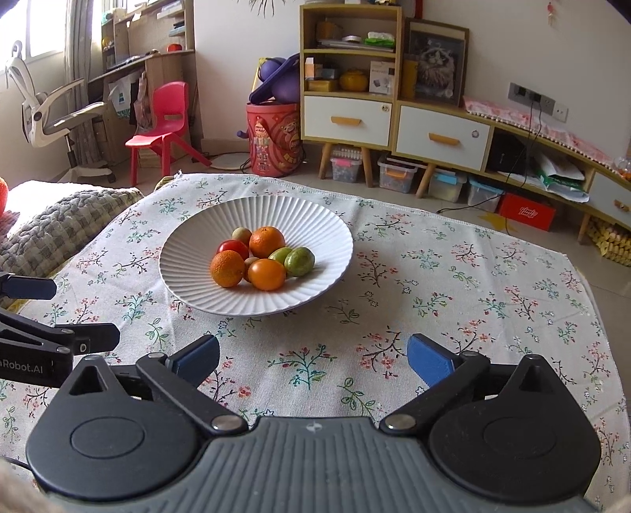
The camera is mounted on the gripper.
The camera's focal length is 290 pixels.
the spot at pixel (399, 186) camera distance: 121cm
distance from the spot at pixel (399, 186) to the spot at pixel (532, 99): 81cm
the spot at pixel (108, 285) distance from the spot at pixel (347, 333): 29cm
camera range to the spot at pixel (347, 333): 27cm
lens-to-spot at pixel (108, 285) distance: 30cm
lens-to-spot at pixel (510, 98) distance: 94cm
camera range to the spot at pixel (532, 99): 88cm
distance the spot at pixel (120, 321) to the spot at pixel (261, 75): 125cm
